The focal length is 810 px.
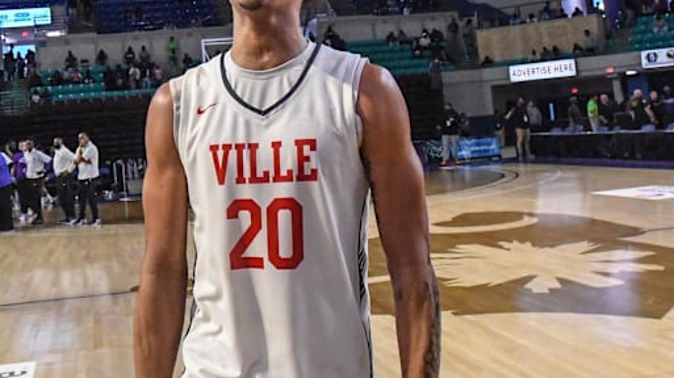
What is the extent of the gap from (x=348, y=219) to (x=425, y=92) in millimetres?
23908

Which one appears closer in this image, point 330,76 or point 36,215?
point 330,76

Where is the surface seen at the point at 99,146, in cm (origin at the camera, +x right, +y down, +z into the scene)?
(-645, -116, 2161)

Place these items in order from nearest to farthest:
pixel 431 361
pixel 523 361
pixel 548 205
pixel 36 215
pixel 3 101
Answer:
pixel 431 361 → pixel 523 361 → pixel 548 205 → pixel 36 215 → pixel 3 101

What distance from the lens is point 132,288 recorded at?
7.85m

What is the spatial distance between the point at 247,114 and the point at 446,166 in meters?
20.7

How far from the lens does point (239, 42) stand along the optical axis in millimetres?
1712

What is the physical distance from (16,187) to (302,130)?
15296 millimetres

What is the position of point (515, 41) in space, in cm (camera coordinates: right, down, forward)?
(595, -494, 2716)

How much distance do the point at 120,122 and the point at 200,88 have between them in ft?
69.9

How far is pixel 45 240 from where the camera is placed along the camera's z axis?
12378mm

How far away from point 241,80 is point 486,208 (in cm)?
1045

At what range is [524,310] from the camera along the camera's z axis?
583 cm

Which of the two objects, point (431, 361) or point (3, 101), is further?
point (3, 101)

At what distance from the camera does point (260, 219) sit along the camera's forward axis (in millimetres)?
1587

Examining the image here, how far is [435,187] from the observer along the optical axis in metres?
15.9

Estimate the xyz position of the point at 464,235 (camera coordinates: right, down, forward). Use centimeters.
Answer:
(147, 54, 948)

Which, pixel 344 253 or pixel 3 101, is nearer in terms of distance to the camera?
pixel 344 253

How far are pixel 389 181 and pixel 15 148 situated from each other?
1695cm

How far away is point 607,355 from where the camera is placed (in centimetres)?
466

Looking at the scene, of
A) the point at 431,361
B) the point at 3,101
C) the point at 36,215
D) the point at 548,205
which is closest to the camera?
the point at 431,361

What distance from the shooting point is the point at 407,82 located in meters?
25.2

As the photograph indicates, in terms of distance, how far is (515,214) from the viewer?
10.9 metres
